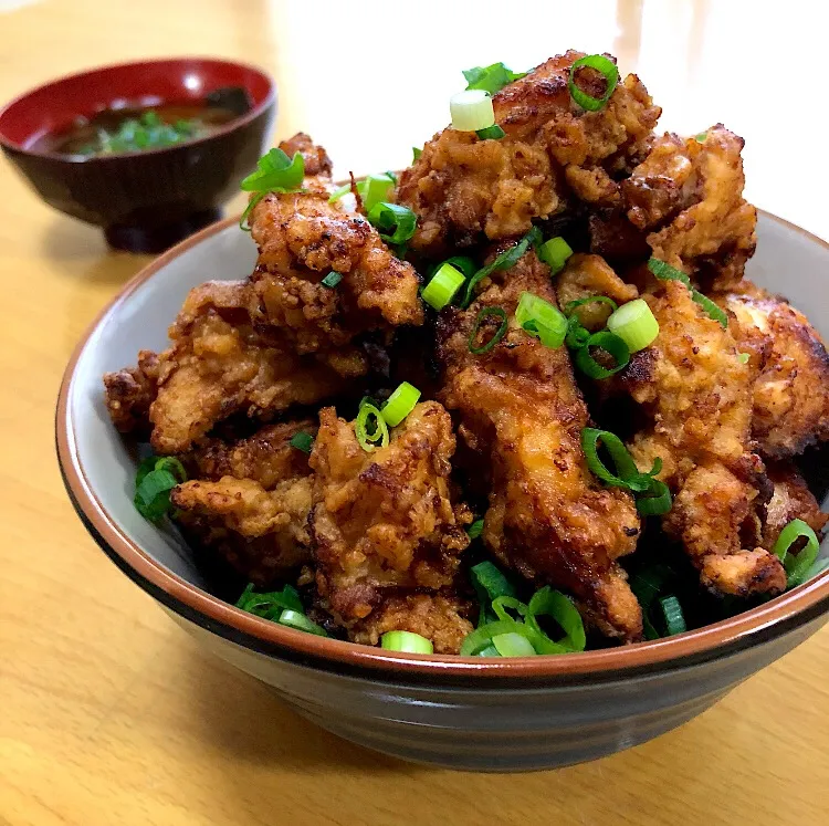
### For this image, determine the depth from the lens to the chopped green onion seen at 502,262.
24.5 cm

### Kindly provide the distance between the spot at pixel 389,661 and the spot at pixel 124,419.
9.5 cm

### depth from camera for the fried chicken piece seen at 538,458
22.9 cm

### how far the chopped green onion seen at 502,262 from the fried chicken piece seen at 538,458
4.2 cm

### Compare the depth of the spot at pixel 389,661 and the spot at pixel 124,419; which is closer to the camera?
the spot at pixel 389,661

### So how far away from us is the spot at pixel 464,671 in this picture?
19.0 cm

